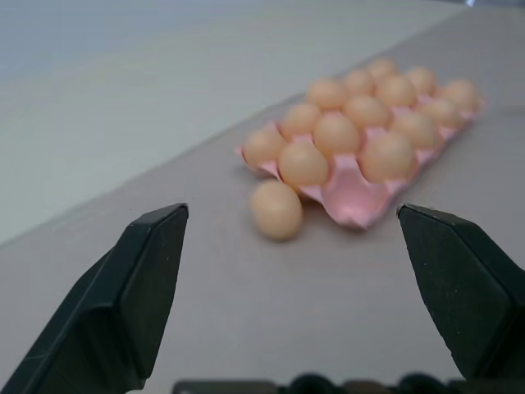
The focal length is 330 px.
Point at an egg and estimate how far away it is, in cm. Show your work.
Position in the image: (276, 207)
Opposite edges: (267, 181), (286, 239)
Size in the image = sqrt((286 - 267)**2 + (239 - 181)**2) = 61 px
True size ~ 4.5 cm
Depth = focal length * true size / size in the image = 330 * 4.5 / 61 = 24.3 cm
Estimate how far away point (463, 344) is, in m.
0.07
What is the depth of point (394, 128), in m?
0.27
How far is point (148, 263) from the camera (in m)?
0.07
